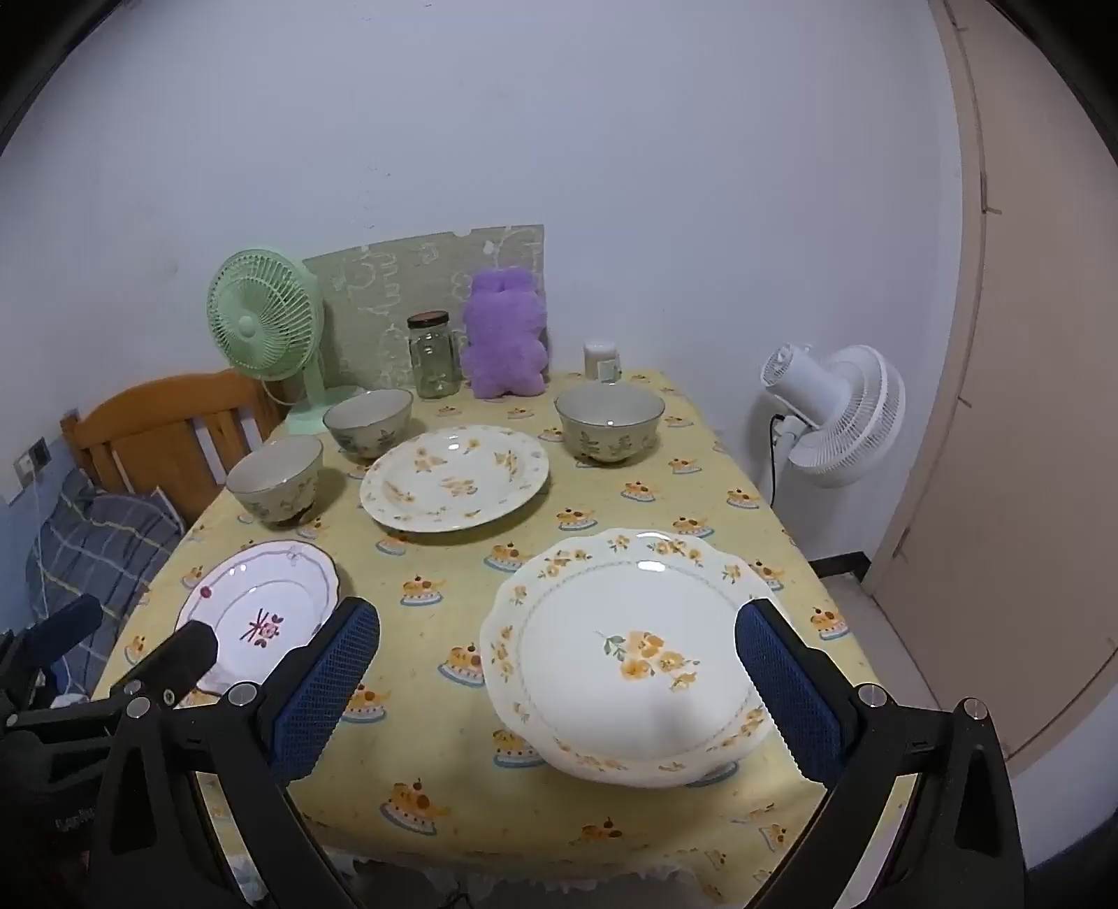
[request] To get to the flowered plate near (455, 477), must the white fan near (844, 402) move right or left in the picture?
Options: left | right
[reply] left
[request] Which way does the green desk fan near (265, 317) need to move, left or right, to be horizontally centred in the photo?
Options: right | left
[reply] right
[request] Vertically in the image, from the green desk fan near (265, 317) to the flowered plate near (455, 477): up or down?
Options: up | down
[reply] down
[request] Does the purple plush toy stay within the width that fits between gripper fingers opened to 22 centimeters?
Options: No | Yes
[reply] Yes
